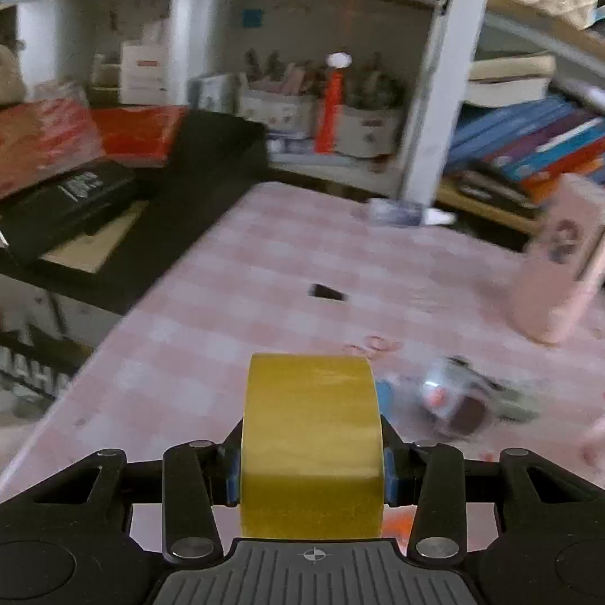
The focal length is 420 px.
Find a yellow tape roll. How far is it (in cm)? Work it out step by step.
Location: (313, 442)
Edges: (241, 445), (382, 449)
Size in pixels = √((382 - 241)² + (449 - 445)²) = 141 px
Physical size ≈ 3.7 cm
Depth = focal length × physical size / size in pixels = 420 × 3.7 / 141 = 11.0 cm
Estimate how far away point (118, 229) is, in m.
0.394
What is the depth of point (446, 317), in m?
0.400
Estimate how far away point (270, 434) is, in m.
0.109
